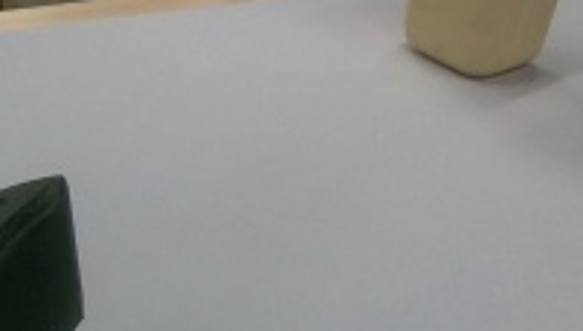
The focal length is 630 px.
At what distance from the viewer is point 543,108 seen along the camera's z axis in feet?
1.30

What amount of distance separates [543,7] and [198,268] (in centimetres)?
29.9

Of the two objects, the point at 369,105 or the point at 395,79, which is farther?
the point at 395,79

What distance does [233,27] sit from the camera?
46.3 centimetres

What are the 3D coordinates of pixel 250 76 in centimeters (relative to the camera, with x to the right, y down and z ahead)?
(-2.5, -5.5, 39.4)

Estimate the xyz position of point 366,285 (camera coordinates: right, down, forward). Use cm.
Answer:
(3.0, 4.7, 24.5)

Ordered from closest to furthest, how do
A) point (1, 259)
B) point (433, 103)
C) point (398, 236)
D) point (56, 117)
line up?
1. point (1, 259)
2. point (398, 236)
3. point (56, 117)
4. point (433, 103)

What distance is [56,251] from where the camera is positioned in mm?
87

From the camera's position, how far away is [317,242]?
26.6 cm

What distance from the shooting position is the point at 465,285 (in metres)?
0.25

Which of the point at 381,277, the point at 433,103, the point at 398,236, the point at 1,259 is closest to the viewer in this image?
the point at 1,259

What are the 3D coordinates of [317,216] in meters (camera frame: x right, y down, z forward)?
(0.012, 0.023, 0.281)

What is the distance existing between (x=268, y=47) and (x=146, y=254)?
8.75 inches

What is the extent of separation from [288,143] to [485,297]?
13.2cm

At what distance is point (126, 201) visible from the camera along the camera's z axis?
277 millimetres

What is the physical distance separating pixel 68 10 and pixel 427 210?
14.41 inches

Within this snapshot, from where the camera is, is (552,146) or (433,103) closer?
(552,146)

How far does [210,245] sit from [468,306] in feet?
0.34

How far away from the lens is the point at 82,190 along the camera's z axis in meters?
0.28

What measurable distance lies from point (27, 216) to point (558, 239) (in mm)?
255

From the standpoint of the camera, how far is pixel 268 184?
0.30m

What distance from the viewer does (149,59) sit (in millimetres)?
401

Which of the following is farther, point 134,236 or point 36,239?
point 134,236
